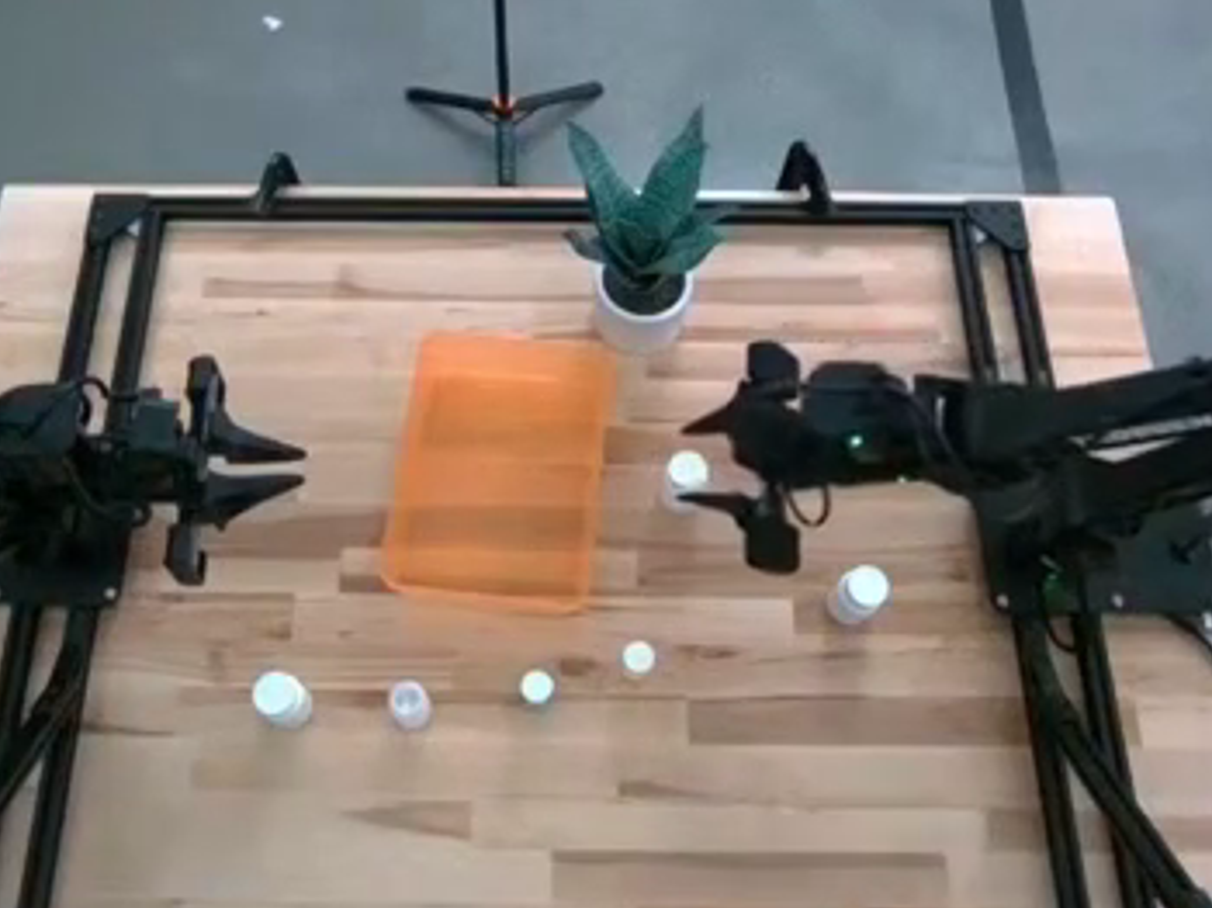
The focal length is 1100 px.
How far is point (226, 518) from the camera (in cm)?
88.9
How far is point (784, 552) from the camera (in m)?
0.883
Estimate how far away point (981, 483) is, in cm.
80.5
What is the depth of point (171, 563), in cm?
82.2
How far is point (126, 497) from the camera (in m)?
0.866
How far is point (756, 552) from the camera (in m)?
0.870
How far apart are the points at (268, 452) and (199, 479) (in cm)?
5.8
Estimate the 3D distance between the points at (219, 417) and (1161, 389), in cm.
68.6
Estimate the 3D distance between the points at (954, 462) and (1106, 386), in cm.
11.4
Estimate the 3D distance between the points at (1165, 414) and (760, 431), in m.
0.270
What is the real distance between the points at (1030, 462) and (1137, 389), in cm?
8.8
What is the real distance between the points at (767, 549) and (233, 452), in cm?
43.8
